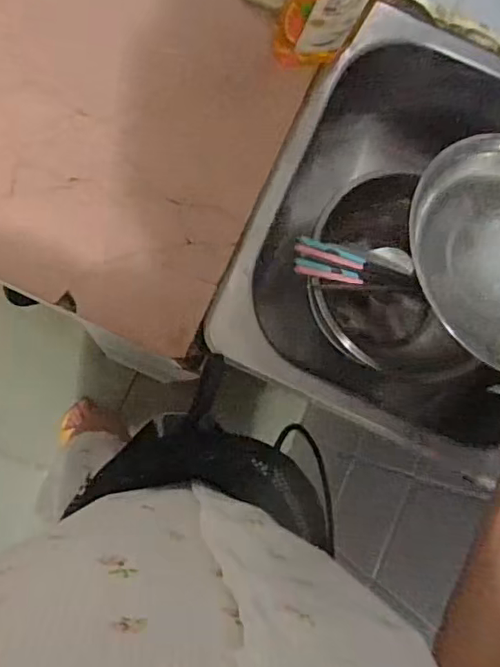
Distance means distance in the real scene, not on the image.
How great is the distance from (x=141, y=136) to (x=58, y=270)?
15.5 cm

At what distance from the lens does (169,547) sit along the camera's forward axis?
0.945 feet

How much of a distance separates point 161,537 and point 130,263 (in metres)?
0.286

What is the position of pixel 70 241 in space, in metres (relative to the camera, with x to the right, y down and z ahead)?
(-0.176, -0.089, 0.504)

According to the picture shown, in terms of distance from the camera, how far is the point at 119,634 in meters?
0.208

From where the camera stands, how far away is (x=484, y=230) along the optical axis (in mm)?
532

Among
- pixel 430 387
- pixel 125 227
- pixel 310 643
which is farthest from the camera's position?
pixel 430 387

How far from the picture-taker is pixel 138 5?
550 mm

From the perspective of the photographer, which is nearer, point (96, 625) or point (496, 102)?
point (96, 625)

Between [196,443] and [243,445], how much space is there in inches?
1.59

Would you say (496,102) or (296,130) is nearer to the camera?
(296,130)

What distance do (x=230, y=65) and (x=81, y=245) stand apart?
237 mm

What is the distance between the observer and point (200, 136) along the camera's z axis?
0.533m

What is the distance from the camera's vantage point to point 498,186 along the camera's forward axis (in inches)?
21.00

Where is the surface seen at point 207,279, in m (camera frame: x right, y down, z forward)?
(-0.046, -0.053, 0.524)

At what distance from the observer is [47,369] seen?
1.226 meters

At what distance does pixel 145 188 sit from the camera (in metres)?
0.519

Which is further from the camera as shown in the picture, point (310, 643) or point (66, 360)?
point (66, 360)

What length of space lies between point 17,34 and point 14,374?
2.830 ft

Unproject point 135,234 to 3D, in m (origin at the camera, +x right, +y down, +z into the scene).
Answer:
(-0.114, -0.096, 0.515)

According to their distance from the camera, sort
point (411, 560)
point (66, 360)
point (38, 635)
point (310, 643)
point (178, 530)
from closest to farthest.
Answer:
point (38, 635)
point (310, 643)
point (178, 530)
point (411, 560)
point (66, 360)

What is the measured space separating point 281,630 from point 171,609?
0.050 metres

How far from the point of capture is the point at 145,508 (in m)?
0.333
